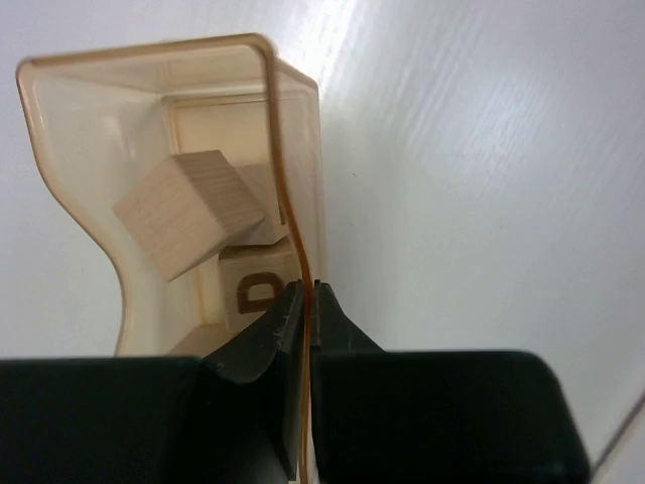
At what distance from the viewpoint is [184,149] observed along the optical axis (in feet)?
0.54

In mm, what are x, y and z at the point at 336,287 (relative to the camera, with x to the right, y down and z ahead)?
(5, 23, 200)

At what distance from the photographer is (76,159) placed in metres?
0.17

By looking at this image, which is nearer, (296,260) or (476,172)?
(296,260)

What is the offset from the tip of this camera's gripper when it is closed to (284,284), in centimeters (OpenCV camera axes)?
(-1.0, -0.2, 0.8)

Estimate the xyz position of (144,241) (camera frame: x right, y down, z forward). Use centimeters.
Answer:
(-5.5, 0.0, 11.9)

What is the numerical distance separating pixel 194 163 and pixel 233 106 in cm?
5.2

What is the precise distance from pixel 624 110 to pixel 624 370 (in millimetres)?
140

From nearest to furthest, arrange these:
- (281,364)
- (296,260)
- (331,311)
(281,364) → (331,311) → (296,260)

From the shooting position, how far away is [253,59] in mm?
146

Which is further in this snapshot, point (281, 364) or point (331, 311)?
point (331, 311)

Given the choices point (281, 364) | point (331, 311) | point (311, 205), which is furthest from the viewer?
point (311, 205)

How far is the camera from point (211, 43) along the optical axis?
14.2 centimetres

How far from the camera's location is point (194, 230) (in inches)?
4.50

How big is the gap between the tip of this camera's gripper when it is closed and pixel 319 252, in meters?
0.04

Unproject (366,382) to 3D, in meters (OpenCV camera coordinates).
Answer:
(0.003, 0.012, 0.033)

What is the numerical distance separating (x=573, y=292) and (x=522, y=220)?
5.1 centimetres

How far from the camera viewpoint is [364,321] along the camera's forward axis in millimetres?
205

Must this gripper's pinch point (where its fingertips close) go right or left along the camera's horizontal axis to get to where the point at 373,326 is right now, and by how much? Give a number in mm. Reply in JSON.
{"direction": "right", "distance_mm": 31}

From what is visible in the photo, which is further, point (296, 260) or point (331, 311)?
point (296, 260)

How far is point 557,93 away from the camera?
0.590 ft

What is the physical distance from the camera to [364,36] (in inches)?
6.75

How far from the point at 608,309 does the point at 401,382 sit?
228 millimetres

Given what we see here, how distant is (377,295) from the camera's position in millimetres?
202

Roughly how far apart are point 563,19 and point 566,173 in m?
0.07

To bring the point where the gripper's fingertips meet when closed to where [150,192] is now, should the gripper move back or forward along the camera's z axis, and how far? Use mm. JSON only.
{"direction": "back", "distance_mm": 37}

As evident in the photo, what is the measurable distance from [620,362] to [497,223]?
0.11 meters
